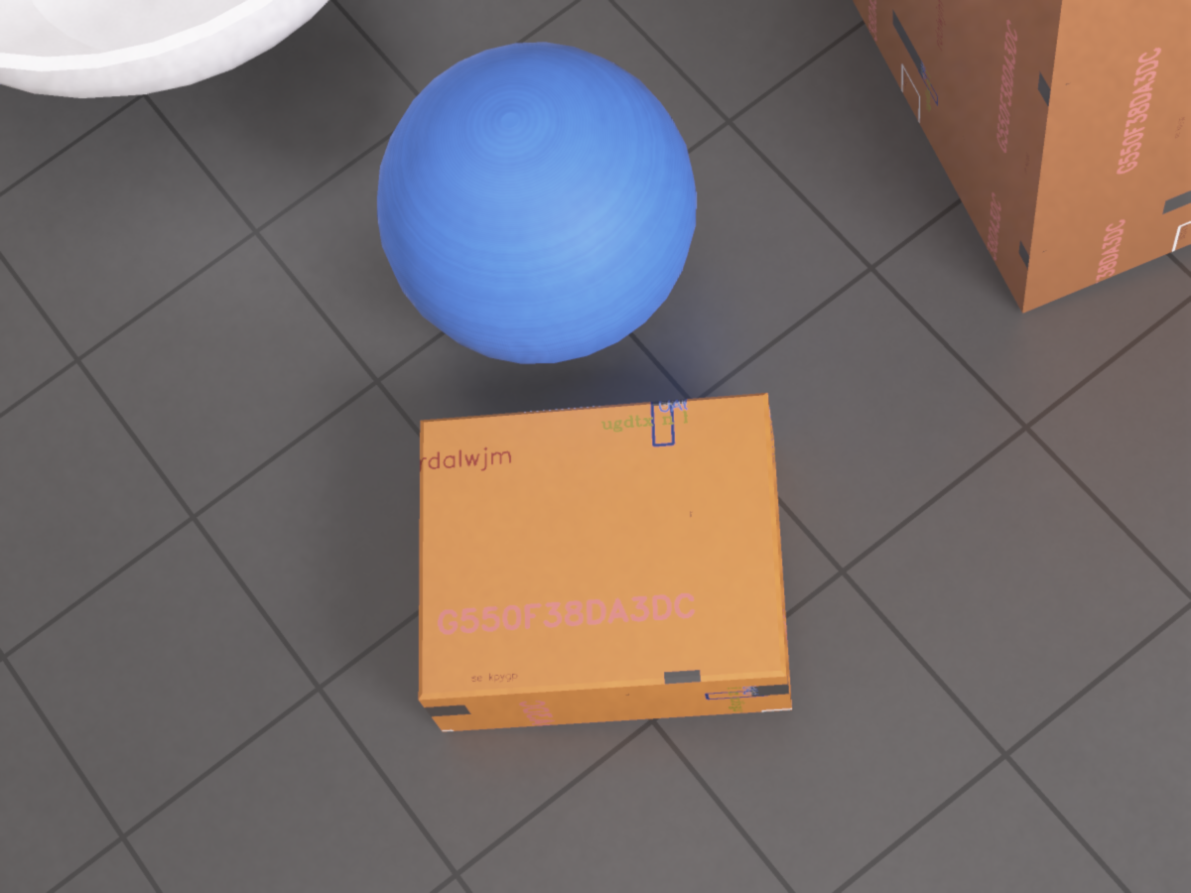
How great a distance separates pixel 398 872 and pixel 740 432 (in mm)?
96

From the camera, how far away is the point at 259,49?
395 millimetres

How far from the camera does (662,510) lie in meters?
0.35

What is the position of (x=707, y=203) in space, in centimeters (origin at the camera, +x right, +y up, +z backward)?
(2.1, 4.7, -40.0)

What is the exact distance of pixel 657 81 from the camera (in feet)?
1.35

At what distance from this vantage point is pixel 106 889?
0.36 m

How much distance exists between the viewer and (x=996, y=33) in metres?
0.33

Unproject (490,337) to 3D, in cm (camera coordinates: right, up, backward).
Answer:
(-1.8, 1.9, -35.9)

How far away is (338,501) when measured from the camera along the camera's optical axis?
1.265 ft

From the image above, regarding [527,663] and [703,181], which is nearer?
[527,663]

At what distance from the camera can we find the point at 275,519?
0.39 metres

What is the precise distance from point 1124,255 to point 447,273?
0.402 feet

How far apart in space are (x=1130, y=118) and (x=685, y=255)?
8.0 centimetres

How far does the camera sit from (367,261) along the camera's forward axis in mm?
404

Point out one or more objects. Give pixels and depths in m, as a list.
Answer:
- ball [536,202]: 0.343 m

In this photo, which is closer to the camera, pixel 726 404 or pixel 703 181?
pixel 726 404

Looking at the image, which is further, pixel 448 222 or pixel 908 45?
pixel 908 45

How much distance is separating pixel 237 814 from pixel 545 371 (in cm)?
9.8
